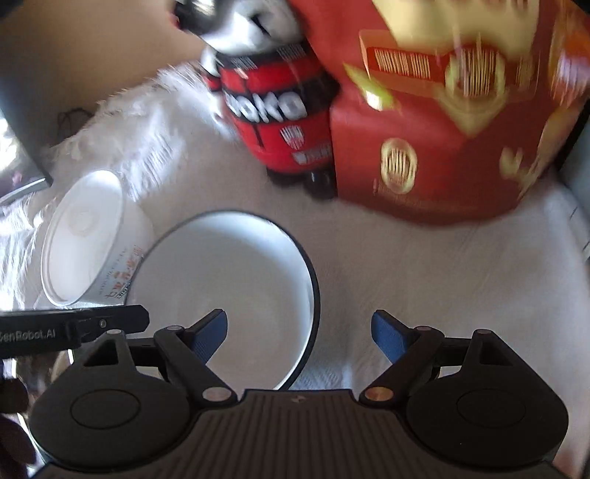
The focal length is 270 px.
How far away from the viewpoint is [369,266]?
22.1 cm

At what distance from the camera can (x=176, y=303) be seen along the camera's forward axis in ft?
0.61

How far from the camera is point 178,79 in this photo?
0.25 metres

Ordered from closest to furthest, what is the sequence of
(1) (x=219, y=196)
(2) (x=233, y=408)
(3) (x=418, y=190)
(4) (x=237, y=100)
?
(2) (x=233, y=408), (4) (x=237, y=100), (3) (x=418, y=190), (1) (x=219, y=196)

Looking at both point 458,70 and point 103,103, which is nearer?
point 458,70

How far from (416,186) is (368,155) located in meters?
0.04

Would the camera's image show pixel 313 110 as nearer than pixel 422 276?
Yes

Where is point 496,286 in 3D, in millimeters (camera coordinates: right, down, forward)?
(170, 33, 190)

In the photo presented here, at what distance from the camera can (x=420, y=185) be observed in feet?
0.61

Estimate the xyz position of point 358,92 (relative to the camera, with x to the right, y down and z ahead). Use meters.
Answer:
(0.037, -0.096, 0.149)

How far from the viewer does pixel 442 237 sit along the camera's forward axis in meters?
0.22

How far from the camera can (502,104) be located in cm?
10.4

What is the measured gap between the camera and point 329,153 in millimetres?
202

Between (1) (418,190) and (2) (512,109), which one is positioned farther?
(1) (418,190)

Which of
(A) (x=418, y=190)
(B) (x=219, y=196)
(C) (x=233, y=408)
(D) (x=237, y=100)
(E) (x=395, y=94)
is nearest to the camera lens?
(C) (x=233, y=408)

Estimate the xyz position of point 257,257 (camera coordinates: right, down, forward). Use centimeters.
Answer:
(-2.8, 0.6, 18.9)

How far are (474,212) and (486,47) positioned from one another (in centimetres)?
14.7

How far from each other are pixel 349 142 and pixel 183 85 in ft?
0.69

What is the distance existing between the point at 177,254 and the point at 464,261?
0.762 feet

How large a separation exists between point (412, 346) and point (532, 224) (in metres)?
0.24

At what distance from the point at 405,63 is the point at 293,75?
68mm

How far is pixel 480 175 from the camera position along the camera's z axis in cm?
15.8

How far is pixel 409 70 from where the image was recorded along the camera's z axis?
113 mm
